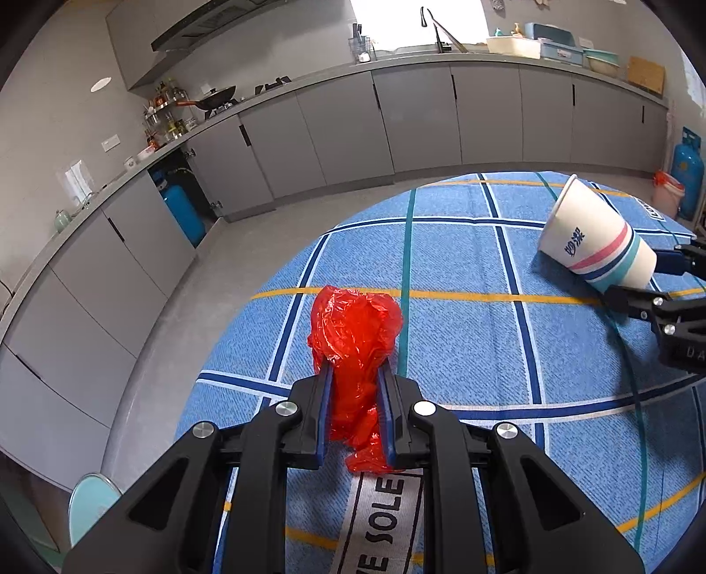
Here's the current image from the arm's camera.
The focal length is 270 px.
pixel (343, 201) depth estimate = 1621 millimetres
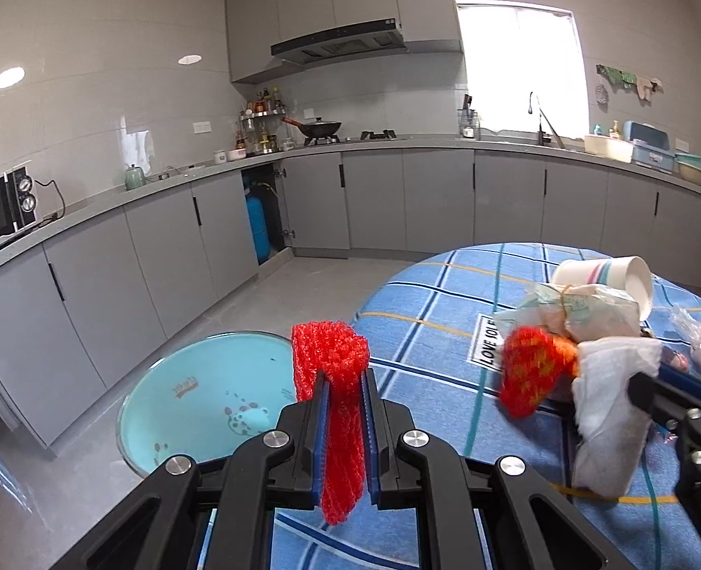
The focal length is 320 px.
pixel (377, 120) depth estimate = 2206 millimetres
